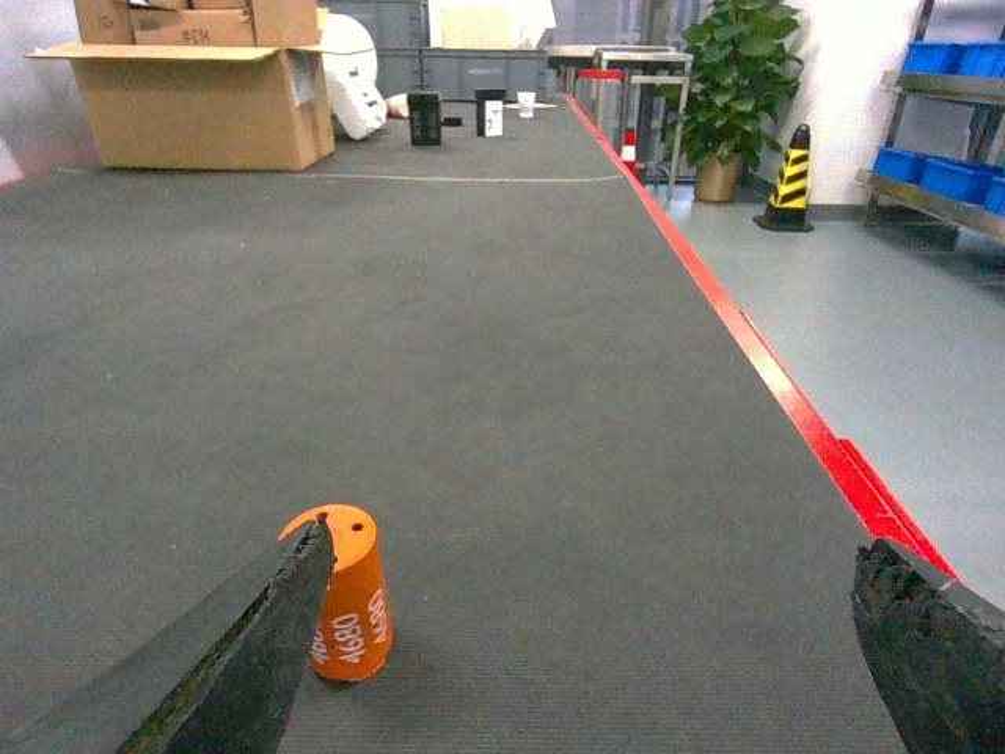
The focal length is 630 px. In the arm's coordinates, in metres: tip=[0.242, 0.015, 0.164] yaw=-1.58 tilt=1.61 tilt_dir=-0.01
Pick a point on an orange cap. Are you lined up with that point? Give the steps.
Orange cap: at (350, 597)
Where the gripper would land if lowered vertically: below the picture
Gap right in the picture ≈ -0.084 m
Gap up in the picture ≈ 0.127 m
Picture right, in the arm's axes = (cos(yaw), sin(yaw)) = (cos(-1.58), sin(-1.58)) = (-0.009, -1.000)
Picture up, in the arm's axes = (-sin(yaw), cos(yaw)) = (1.000, -0.009)
Move = gap right × picture right + gap up × picture up = -0.084 × (-0.009, -1.000) + 0.127 × (1.000, -0.009) = (0.128, 0.083) m
Target = tip + move = (0.242, 0.015) + (0.128, 0.083) = (0.370, 0.098) m
Distance to move = √(0.128² + 0.083²) = 0.153 m
Lined up (within 0.02 m)? 0.153 ≥ 0.02, so no
